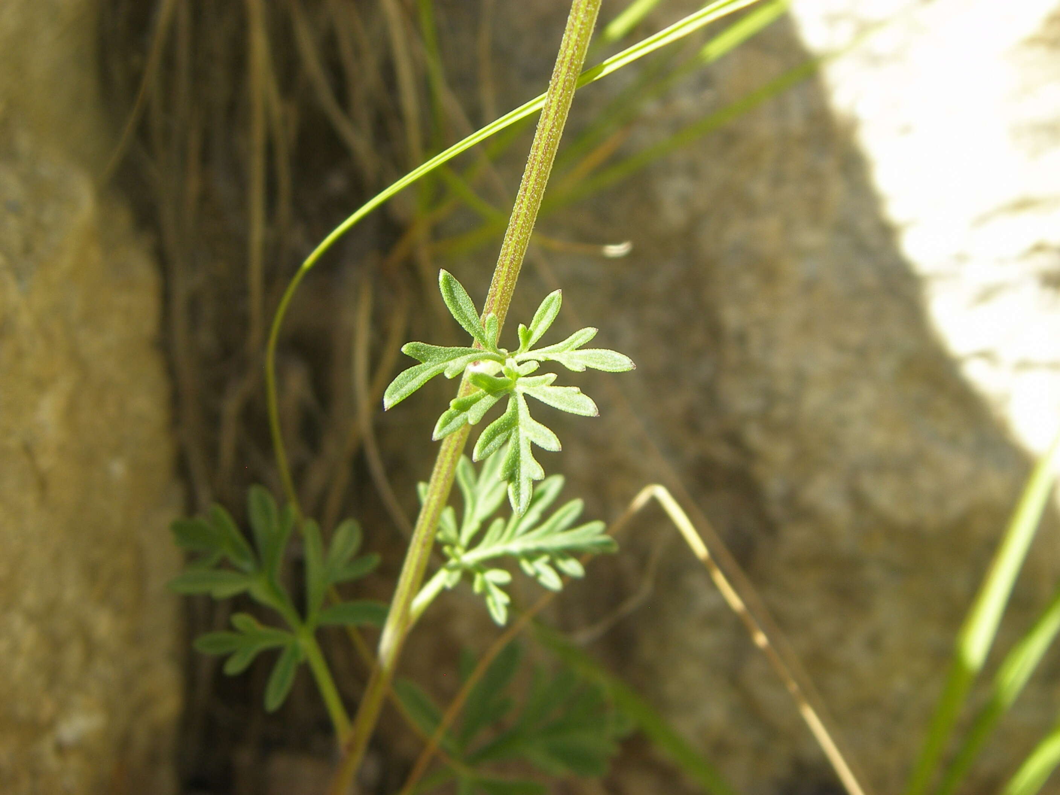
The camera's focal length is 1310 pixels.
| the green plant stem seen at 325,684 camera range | 17.2 centimetres |
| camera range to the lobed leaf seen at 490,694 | 19.7 centimetres |
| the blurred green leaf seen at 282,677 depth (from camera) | 17.2 centimetres |
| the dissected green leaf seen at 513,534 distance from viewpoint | 16.8 centimetres |
